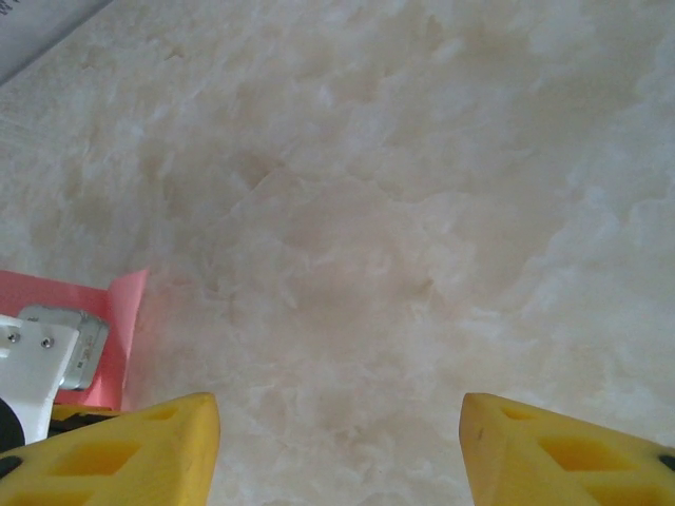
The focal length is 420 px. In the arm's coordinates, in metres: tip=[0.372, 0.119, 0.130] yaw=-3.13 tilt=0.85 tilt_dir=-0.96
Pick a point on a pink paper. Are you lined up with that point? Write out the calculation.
Pink paper: pixel (116, 305)
Going straight down, the gripper lands at: (478, 380)
Error right in the picture: about -0.288 m
Error up in the picture: about 0.051 m
Picture right, in the arm's axes = (cos(yaw), sin(yaw)) = (cos(-3.13), sin(-3.13)) = (-1.000, -0.012)
Picture up, in the arm's axes = (-sin(yaw), cos(yaw)) = (0.012, -1.000)
Move = error right * picture right + error up * picture up = -0.288 * (-1.000, -0.012) + 0.051 * (0.012, -1.000) = (0.289, -0.048) m
Goal = tip + move = (0.372, 0.119) + (0.289, -0.048) = (0.661, 0.071) m
Distance to move = sqrt(0.289^2 + (-0.048)^2) = 0.293 m
Lined up (within 0.02 m)? 0.293 >= 0.02, so no
